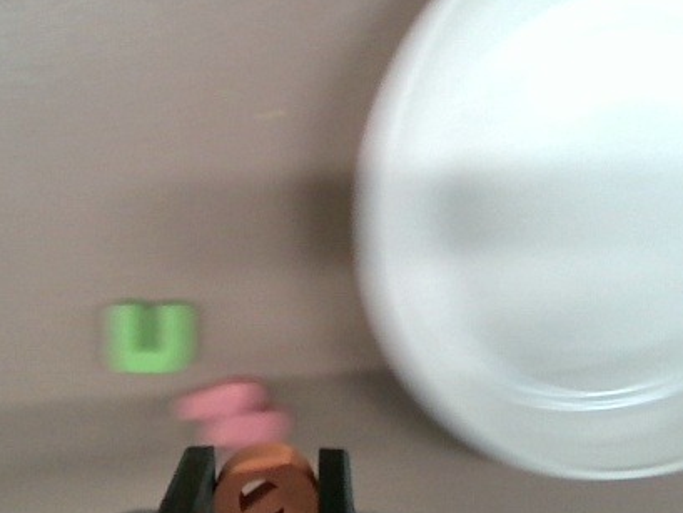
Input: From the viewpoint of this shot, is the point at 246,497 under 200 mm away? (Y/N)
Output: Y.
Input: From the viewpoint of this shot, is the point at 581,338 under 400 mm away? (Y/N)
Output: Y.
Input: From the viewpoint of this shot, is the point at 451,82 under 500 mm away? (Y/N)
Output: Y.
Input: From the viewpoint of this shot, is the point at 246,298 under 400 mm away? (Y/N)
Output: Y.
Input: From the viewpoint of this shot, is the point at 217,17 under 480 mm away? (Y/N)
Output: Y.
